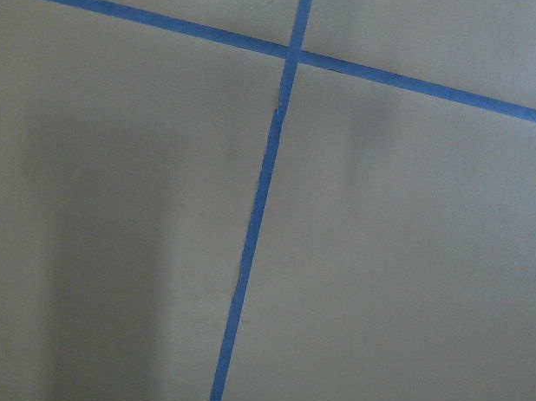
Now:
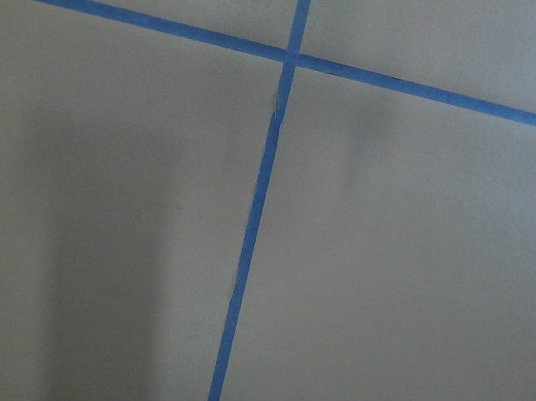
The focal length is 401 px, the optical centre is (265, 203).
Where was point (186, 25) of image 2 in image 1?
[187, 22]
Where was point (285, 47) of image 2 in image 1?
[287, 43]
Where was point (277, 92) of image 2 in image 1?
[279, 88]
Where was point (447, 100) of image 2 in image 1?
[450, 97]
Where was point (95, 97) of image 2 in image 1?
[97, 94]
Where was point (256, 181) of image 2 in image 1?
[258, 178]
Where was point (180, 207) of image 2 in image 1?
[182, 204]
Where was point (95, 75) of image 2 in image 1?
[97, 72]
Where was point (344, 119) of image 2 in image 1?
[346, 115]
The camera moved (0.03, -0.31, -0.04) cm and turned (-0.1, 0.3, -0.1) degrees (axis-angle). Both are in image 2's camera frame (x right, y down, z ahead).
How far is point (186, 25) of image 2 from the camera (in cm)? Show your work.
In image 1: (187, 22)
Lens distortion: small
Corrected for the turn = (187, 22) rotated by (0.1, -0.3, 0.1) degrees = (185, 21)
Disparity in y = 21 - 25 = -4 px, too small to triangulate
Depth ≈ 31.3 cm
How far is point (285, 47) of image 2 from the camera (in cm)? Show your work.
In image 1: (287, 43)
Lens distortion: small
Corrected for the turn = (287, 43) rotated by (0.1, -0.3, 0.1) degrees = (285, 42)
Disparity in y = 42 - 47 = -5 px, too small to triangulate
Depth ≈ 32.2 cm
